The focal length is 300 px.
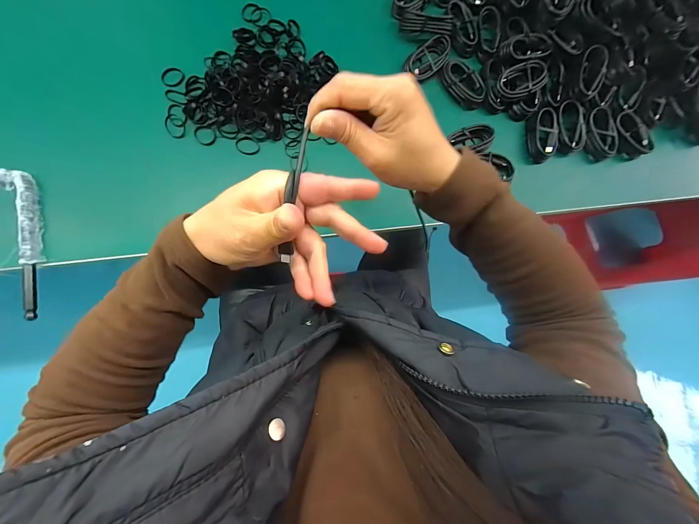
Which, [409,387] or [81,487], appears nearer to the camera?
[81,487]

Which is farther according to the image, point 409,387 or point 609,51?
point 609,51

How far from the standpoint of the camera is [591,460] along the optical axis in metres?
0.141

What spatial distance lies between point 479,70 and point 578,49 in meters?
0.127

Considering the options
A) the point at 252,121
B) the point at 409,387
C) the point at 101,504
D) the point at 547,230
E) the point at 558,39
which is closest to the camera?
the point at 101,504

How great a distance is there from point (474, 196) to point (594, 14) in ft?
1.256

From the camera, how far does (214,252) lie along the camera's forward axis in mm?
209

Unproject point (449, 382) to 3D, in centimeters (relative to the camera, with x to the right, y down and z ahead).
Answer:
(6.2, 7.4, 18.3)

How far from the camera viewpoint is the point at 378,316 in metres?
0.220

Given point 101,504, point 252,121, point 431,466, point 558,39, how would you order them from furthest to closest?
point 558,39 > point 252,121 > point 431,466 > point 101,504

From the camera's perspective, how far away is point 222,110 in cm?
37.9

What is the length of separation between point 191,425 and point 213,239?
0.120 m

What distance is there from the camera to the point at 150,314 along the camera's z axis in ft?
0.758

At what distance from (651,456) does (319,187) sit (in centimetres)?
22.9

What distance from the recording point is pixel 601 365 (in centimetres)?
24.7

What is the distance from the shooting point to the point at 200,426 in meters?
0.124

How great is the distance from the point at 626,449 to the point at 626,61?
517mm

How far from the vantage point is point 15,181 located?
34.2 centimetres

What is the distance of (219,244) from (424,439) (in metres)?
0.180

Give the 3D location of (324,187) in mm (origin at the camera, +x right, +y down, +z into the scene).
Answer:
(-17, -52, 207)

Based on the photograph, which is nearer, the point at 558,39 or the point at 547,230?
the point at 547,230

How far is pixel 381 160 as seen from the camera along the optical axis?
218 millimetres

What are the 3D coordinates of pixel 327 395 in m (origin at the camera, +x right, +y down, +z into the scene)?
(-0.015, 0.092, 0.203)
